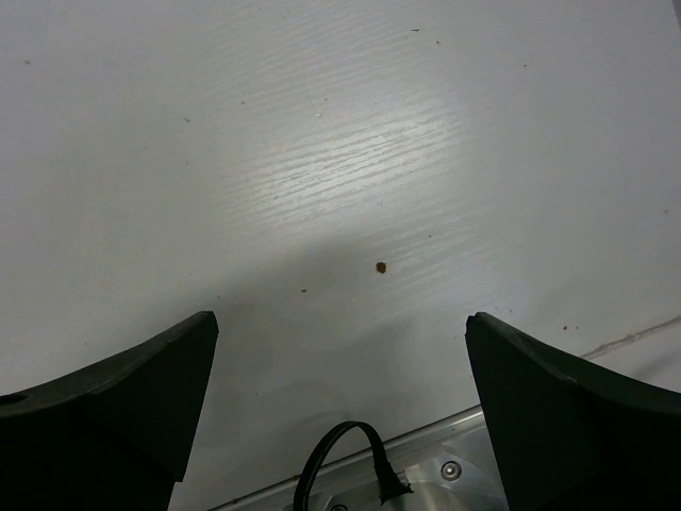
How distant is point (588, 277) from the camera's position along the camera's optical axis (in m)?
0.212

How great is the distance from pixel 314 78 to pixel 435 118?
6.1 cm

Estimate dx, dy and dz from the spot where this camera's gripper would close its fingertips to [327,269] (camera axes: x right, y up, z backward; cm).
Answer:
(-0.7, 1.7, -5.6)

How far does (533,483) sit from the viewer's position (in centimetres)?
9.9

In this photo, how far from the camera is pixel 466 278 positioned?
20.9cm

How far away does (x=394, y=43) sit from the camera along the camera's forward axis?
0.199 metres

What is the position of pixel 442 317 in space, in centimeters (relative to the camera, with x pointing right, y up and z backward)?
(4.7, -2.8, -20.9)

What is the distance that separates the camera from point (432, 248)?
0.207 meters

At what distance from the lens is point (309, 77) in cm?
19.8

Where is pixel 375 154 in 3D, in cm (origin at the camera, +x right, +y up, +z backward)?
(1.3, 5.1, -20.2)

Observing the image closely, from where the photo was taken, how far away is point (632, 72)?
20.6 cm

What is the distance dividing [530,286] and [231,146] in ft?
0.534

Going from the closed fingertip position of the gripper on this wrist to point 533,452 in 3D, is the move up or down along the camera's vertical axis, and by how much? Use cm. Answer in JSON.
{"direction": "down", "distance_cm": 2.5}

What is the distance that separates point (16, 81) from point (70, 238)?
2.97 inches

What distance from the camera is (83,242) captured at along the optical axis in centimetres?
19.7

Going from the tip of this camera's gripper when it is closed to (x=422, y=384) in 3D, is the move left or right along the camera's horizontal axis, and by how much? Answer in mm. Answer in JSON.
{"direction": "right", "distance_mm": 41}

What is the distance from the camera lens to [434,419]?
0.213 m

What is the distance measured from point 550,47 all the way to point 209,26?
16.5 cm

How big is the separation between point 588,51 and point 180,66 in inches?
7.81

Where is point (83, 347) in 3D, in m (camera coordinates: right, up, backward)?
(-0.128, -0.042, -0.200)

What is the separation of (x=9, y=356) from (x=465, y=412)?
0.225 m

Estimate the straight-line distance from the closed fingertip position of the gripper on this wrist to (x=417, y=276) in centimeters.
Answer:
7.1
